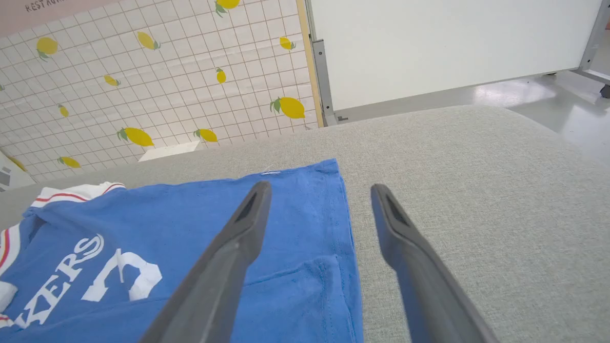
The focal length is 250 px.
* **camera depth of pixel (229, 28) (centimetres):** 74.0
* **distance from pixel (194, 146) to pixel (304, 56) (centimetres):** 51.2
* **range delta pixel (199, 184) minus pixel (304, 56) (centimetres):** -46.3
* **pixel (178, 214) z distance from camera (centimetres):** 29.8
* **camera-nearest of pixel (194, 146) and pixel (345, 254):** pixel (345, 254)
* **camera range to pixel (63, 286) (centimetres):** 24.8
